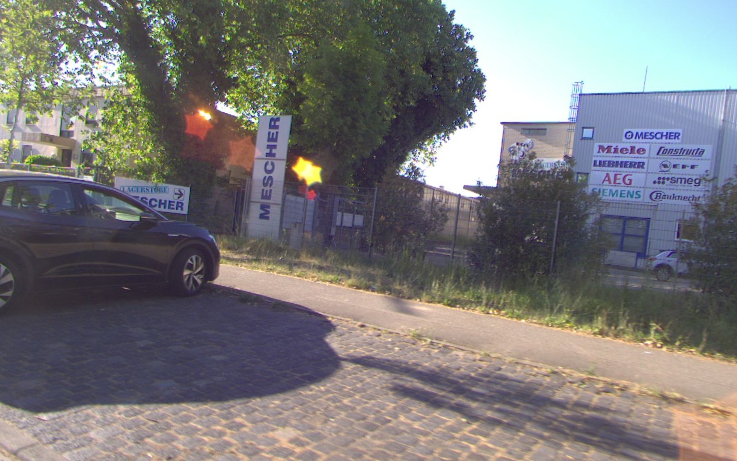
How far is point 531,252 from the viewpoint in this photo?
481 inches

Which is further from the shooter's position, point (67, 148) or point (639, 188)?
point (639, 188)

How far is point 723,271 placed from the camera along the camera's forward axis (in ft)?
33.6

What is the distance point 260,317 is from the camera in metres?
7.19

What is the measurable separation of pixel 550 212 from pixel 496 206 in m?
1.30

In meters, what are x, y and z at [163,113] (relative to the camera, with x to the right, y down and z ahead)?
(-9.64, -5.27, 24.55)

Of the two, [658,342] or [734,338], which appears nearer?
[658,342]

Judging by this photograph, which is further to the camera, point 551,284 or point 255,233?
point 255,233

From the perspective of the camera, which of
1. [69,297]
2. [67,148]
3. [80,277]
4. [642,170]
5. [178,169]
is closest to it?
[80,277]

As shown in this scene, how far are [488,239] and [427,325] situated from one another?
5970 millimetres

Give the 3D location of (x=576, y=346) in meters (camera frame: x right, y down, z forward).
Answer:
(2.87, 1.54, 6.96)

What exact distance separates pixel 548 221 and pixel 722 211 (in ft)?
11.4

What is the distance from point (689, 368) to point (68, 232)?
26.0 ft

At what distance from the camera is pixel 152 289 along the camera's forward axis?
845 centimetres

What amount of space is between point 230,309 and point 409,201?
7.56 metres

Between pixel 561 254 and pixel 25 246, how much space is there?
10.2 meters

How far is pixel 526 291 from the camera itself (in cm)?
1143

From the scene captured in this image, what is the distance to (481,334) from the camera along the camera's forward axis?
23.7 ft

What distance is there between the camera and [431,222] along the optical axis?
48.3 feet

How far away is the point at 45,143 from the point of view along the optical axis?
31961 mm

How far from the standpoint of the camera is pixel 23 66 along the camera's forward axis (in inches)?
346

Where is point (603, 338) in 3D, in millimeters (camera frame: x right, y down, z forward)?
(3599, 1600, 7713)

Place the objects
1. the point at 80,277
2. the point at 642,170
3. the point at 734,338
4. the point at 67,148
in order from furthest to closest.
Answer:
the point at 642,170 > the point at 67,148 > the point at 734,338 > the point at 80,277
